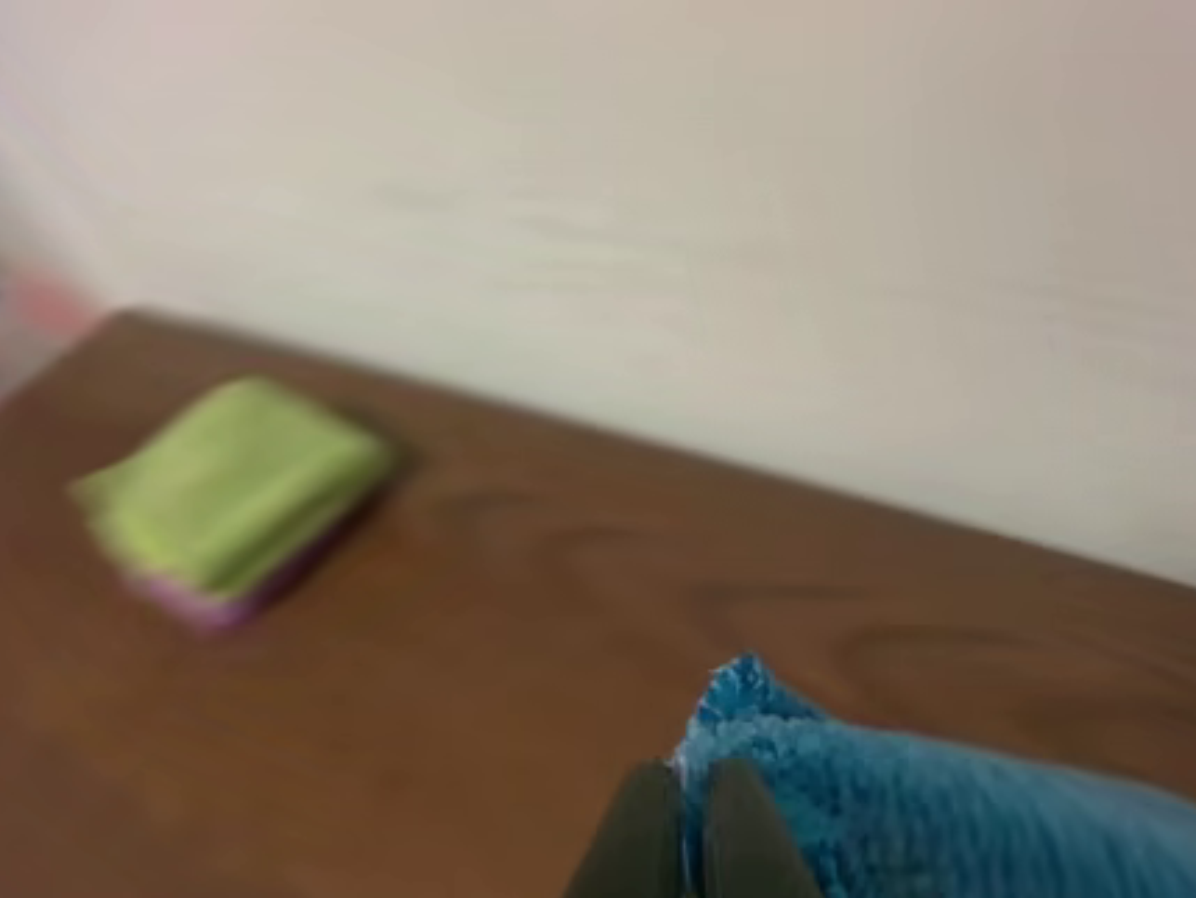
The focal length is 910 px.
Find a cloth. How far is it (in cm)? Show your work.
Position in the image: (260, 469)
Edge pixels: (122, 569), (337, 418)
Size in the image = √((337 − 122)² + (569 − 418)²) = 263 px
Physical size ≈ 16.6 cm
Depth = focal length × physical size ÷ size in the image = 910 × 16.6 ÷ 263 = 57.4 cm
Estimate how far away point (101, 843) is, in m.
0.509
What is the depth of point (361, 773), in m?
0.507
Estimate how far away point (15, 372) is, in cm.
102.4
